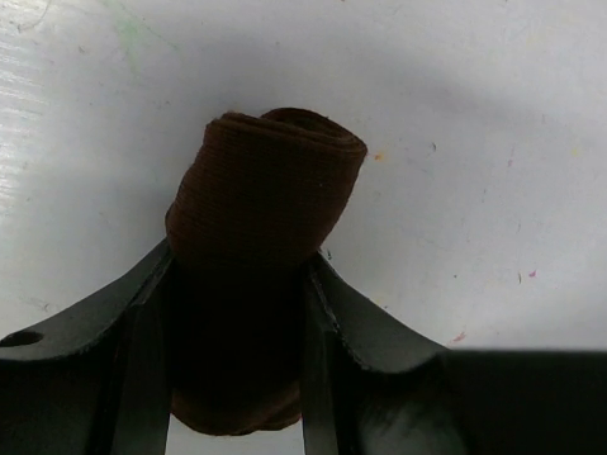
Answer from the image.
Operator: Give me the fingertip distance to the dark brown fabric sock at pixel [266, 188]. Use metres.
Robot: 0.039
